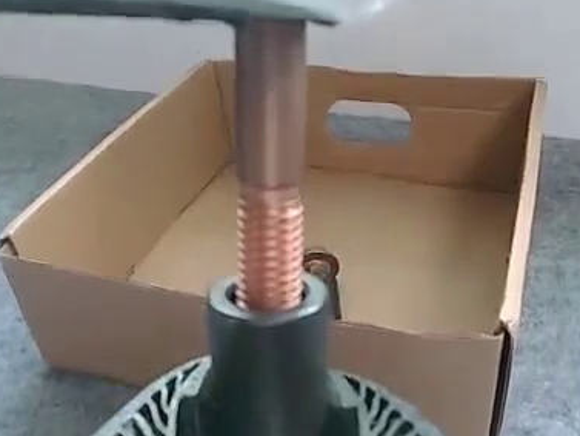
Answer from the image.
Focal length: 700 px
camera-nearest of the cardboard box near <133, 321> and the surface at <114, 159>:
The cardboard box near <133, 321>
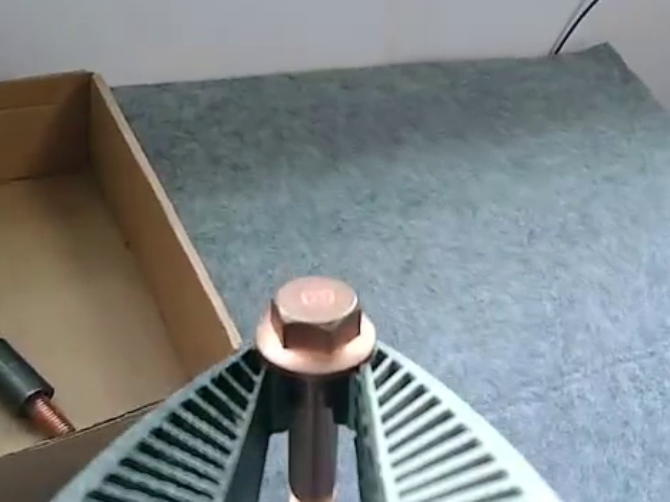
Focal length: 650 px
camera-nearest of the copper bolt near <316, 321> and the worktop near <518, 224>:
The copper bolt
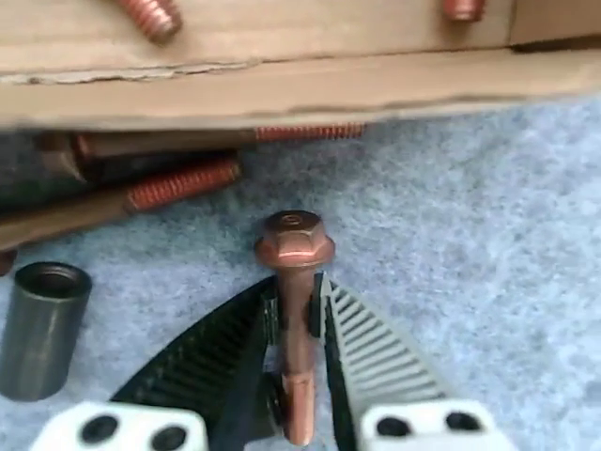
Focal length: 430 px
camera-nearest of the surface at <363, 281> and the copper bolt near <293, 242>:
The copper bolt near <293, 242>
